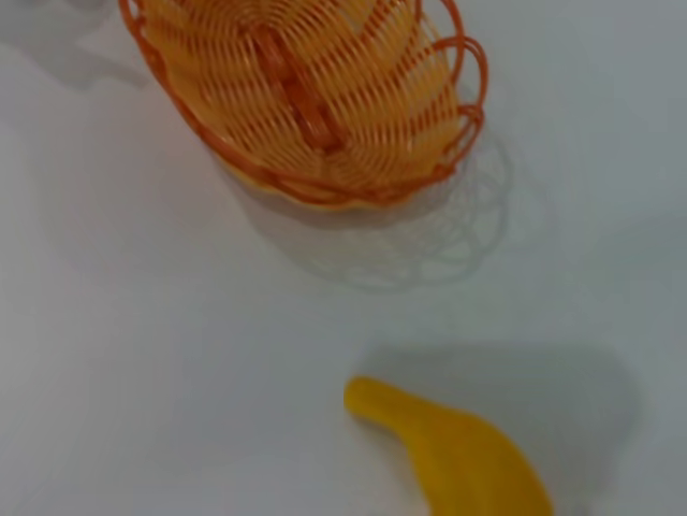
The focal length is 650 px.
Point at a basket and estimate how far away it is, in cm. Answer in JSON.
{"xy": [325, 99], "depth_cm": 28.8}
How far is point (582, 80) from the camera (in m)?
0.32
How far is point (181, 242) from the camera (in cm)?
25.7
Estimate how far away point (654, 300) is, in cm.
26.2
